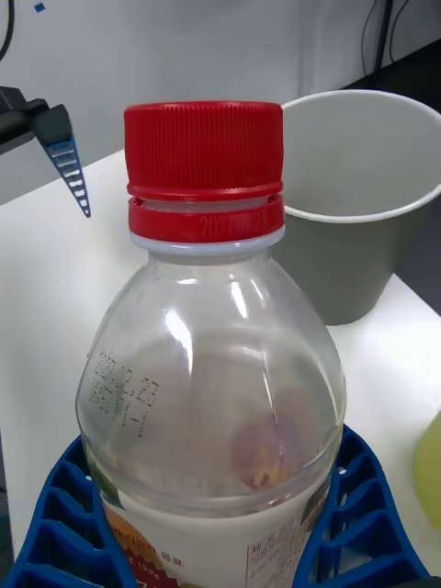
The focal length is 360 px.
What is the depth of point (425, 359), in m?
0.451
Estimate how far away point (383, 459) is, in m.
0.398
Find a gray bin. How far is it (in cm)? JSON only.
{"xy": [357, 256], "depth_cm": 35.3}
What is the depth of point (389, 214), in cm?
29.8
